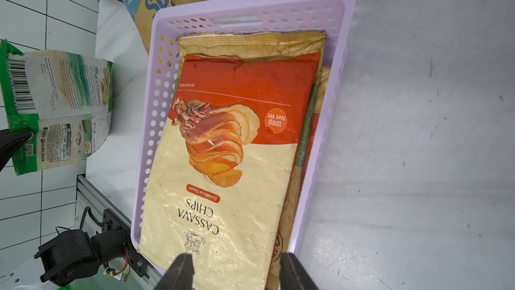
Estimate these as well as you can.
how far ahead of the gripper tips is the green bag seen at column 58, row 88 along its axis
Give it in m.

Approx. 0.301 m.

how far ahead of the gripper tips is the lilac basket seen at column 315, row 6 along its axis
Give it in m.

Approx. 0.147 m.

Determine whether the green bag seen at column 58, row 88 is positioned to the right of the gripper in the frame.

No.

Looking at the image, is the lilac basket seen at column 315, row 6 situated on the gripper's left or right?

That's right.

